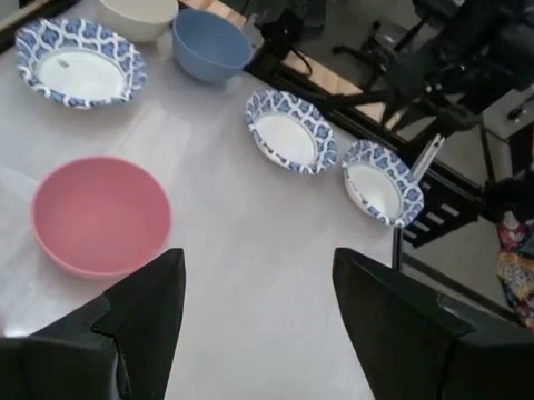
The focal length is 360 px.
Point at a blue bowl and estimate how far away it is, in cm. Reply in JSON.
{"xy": [211, 45], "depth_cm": 72.0}
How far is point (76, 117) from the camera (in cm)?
53.3
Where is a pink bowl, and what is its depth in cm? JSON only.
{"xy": [102, 205], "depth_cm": 45.2}
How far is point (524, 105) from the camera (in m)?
3.299
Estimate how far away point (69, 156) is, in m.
0.497
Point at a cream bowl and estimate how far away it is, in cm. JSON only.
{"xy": [131, 20], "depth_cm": 60.3}
